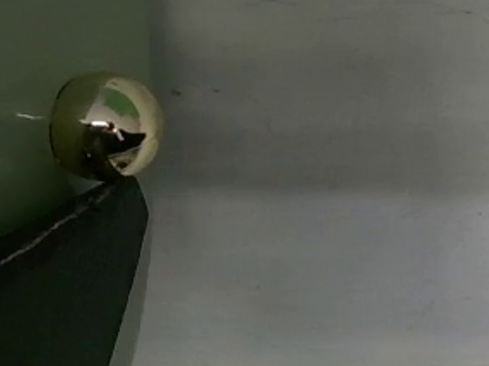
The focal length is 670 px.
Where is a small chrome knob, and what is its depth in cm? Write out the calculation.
Location: (106, 117)
Endpoints: (50, 127), (161, 127)
Span in pixels = 161 - 50 = 111 px
True span ≈ 2.2 cm
Depth = focal length * true span / span in pixels = 670 * 2.2 / 111 = 13.3 cm
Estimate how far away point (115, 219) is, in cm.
13.5
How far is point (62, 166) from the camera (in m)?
0.13
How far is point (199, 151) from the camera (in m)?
0.20
